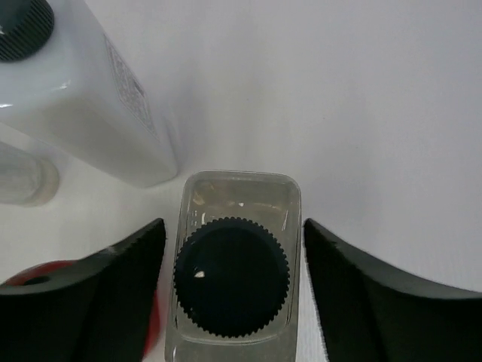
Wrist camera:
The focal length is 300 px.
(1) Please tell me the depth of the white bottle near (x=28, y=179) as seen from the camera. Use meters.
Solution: 0.250 m.
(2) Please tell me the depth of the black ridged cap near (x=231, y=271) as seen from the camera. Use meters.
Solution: 0.087 m.
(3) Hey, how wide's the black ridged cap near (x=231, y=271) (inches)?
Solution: 1.4 in.
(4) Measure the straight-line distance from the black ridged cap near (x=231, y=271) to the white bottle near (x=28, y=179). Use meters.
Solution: 0.244 m.
